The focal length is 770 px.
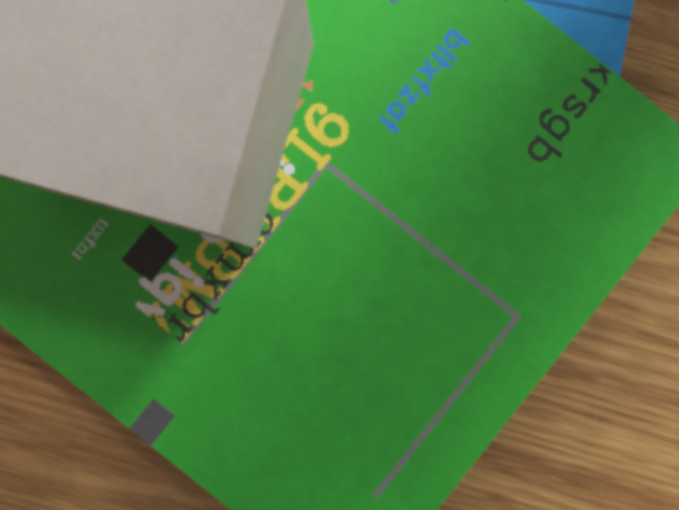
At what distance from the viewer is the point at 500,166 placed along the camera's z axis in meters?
0.21

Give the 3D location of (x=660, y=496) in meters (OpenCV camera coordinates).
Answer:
(0.090, 0.068, 0.214)

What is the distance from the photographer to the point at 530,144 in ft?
0.68

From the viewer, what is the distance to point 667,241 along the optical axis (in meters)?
0.22

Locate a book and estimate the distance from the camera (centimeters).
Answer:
[376,216], 20.7 centimeters

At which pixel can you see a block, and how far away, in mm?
[130, 61], 151 mm

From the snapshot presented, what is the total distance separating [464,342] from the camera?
0.674ft

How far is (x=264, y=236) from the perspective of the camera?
20.7cm

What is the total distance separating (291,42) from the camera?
17.2cm

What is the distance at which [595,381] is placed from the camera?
0.21 metres

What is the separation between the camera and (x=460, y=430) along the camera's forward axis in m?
0.20
